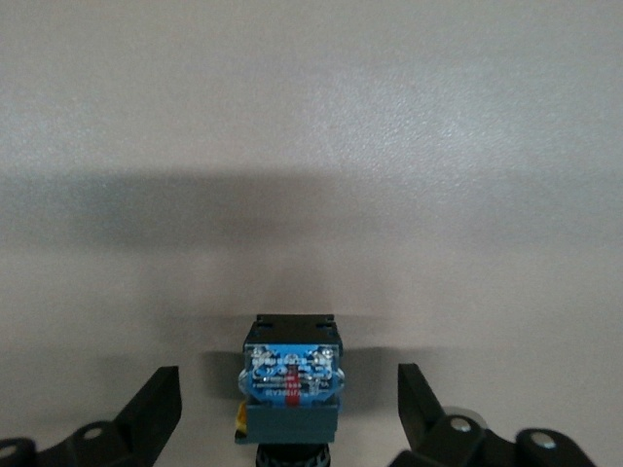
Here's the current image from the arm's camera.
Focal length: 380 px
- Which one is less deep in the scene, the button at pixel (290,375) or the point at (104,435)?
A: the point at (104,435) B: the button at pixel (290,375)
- A: the point at (104,435)
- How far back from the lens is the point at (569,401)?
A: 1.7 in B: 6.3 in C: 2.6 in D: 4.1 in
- B: 6.3 in
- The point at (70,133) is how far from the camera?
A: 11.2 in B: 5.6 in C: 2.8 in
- B: 5.6 in
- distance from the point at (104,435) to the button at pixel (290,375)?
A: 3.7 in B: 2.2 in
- B: 2.2 in
